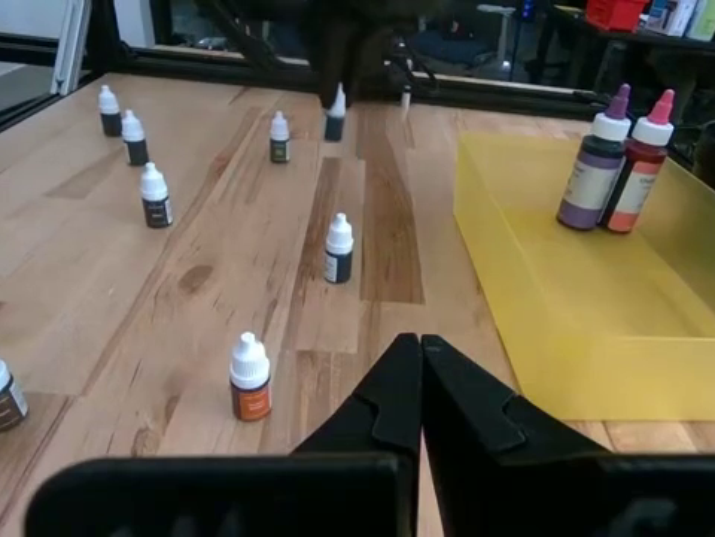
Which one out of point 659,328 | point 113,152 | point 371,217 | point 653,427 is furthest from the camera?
point 113,152

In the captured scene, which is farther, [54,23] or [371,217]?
[54,23]

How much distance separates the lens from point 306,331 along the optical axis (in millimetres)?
294

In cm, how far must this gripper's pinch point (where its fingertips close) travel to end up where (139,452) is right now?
17.2

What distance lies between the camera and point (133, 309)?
0.982 feet

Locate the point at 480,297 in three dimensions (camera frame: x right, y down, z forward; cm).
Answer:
(8.6, 2.0, 33.5)

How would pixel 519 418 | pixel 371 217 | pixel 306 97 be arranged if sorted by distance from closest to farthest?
1. pixel 519 418
2. pixel 371 217
3. pixel 306 97

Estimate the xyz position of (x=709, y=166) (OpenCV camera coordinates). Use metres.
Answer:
(0.273, -0.079, 0.363)

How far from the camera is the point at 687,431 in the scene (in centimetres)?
25.1

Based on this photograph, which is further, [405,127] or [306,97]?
[306,97]

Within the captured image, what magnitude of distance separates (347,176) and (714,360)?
342 millimetres

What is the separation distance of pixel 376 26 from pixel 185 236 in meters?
0.22

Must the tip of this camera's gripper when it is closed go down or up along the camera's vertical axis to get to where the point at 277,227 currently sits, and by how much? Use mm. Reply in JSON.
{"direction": "up", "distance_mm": 52}

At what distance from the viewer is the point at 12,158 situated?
45.3cm

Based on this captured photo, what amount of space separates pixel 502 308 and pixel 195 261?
0.21 metres

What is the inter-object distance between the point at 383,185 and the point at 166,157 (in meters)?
0.22

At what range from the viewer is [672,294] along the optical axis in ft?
1.17

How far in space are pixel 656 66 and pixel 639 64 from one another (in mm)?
99

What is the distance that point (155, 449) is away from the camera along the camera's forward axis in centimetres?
22.3

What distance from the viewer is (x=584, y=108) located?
0.71 meters

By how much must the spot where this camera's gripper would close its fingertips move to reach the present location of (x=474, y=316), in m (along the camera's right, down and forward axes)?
(0.065, 0.013, 0.209)

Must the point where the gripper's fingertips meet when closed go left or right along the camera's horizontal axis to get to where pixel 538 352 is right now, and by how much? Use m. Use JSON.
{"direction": "right", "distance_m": 0.080}

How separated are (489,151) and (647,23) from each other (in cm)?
275.1

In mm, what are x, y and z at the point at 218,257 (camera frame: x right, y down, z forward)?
(-101, -8, 352)

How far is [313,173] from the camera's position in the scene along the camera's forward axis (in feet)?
1.58

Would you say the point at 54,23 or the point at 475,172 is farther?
the point at 54,23

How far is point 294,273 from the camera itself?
13.48 inches
